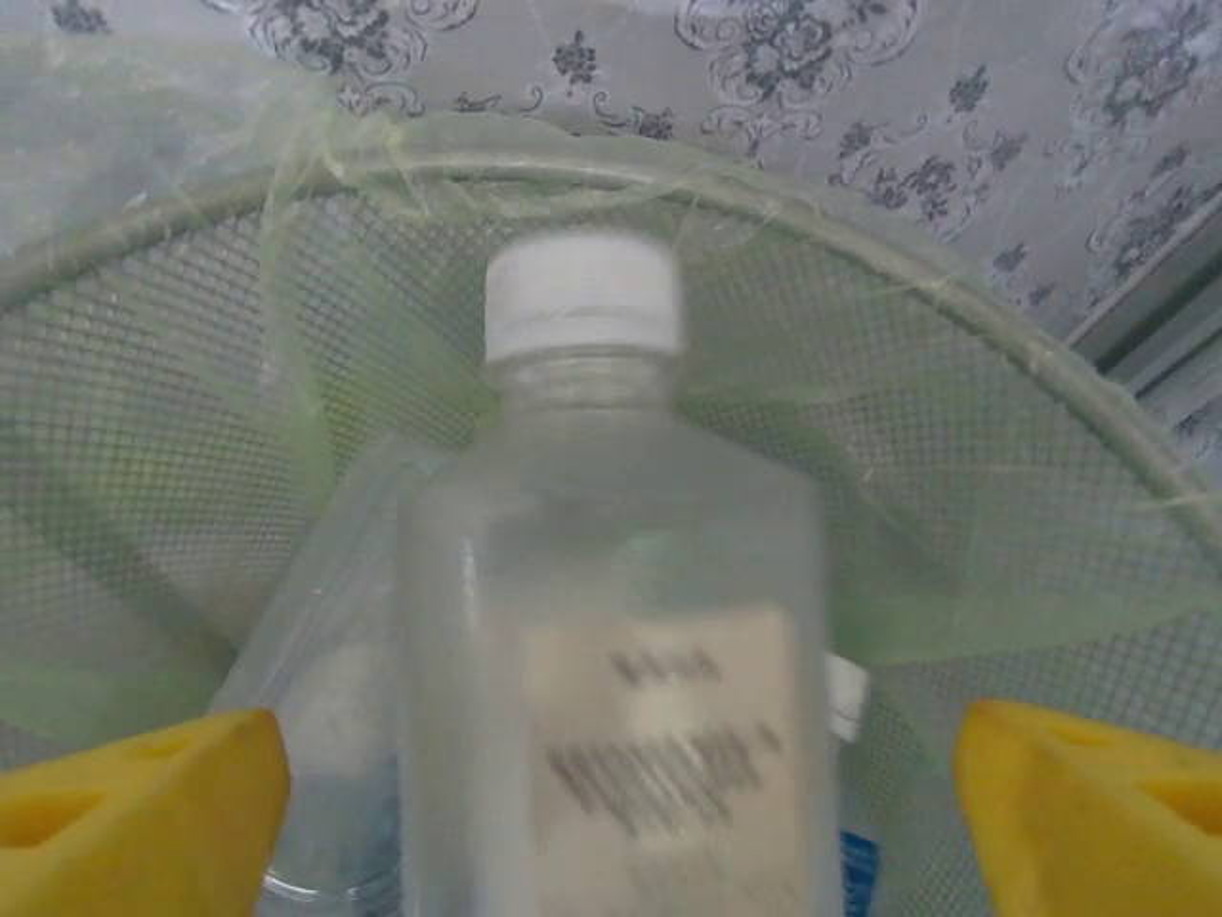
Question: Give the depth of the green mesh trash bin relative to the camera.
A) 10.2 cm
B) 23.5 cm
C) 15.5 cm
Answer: C) 15.5 cm

